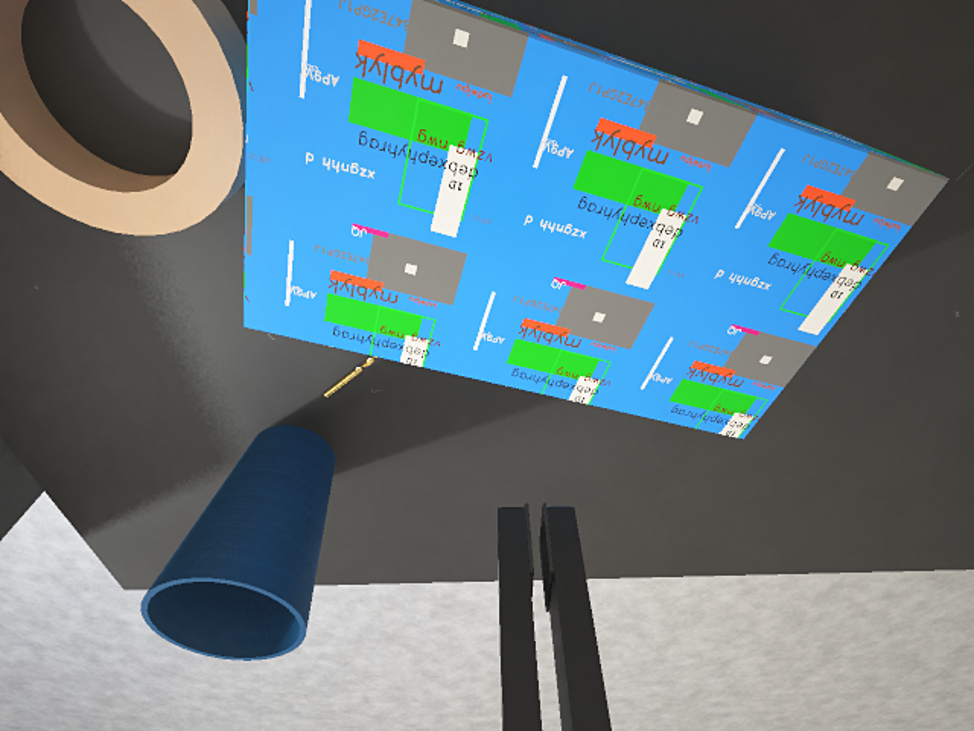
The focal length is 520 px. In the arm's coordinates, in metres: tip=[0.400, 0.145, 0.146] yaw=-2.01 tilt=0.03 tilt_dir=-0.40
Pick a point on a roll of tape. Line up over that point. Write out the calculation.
Roll of tape: pixel (110, 186)
Where the gripper would land: (515, 327)
Offset right in the picture: about -0.171 m
Offset up in the picture: about 0.038 m
Picture right, in the arm's axes = (cos(yaw), sin(yaw)) = (cos(-2.01), sin(-2.01)) = (-0.425, -0.905)
Picture up, in the arm's axes = (-sin(yaw), cos(yaw)) = (0.905, -0.425)
Move = offset right * picture right + offset up * picture up = -0.171 * (-0.425, -0.905) + 0.038 * (0.905, -0.425) = (0.107, 0.139) m
Goal = tip + move = (0.400, 0.145) + (0.107, 0.139) = (0.507, 0.284) m
Distance to move = sqrt(0.107^2 + 0.139^2) = 0.175 m
Already lined up (within 0.02 m)? 0.175 >= 0.02, so no
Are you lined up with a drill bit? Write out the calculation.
Drill bit: pixel (349, 376)
Where the gripper would land: (515, 327)
Offset right in the picture: about -0.092 m
Offset up in the picture: about -0.079 m
Picture right, in the arm's axes = (cos(yaw), sin(yaw)) = (cos(-2.01), sin(-2.01)) = (-0.425, -0.905)
Picture up, in the arm's axes = (-sin(yaw), cos(yaw)) = (0.905, -0.425)
Move = offset right * picture right + offset up * picture up = -0.092 * (-0.425, -0.905) + (-0.079) * (0.905, -0.425) = (-0.032, 0.117) m
Goal = tip + move = (0.400, 0.145) + (-0.032, 0.117) = (0.368, 0.262) m
Distance to move = sqrt((-0.032)^2 + 0.117^2) = 0.121 m
Lined up (within 0.02 m)? 0.121 >= 0.02, so no
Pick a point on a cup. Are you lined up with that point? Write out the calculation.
Cup: pixel (251, 552)
Where the gripper would land: (515, 327)
Offset right in the picture: about -0.125 m
Offset up in the picture: about -0.113 m
Picture right, in the arm's axes = (cos(yaw), sin(yaw)) = (cos(-2.01), sin(-2.01)) = (-0.425, -0.905)
Picture up, in the arm's axes = (-sin(yaw), cos(yaw)) = (0.905, -0.425)
Move = offset right * picture right + offset up * picture up = -0.125 * (-0.425, -0.905) + (-0.113) * (0.905, -0.425) = (-0.049, 0.161) m
Goal = tip + move = (0.400, 0.145) + (-0.049, 0.161) = (0.351, 0.306) m
Distance to move = sqrt((-0.049)^2 + 0.161^2) = 0.168 m
Lined up (within 0.02 m)? 0.168 >= 0.02, so no
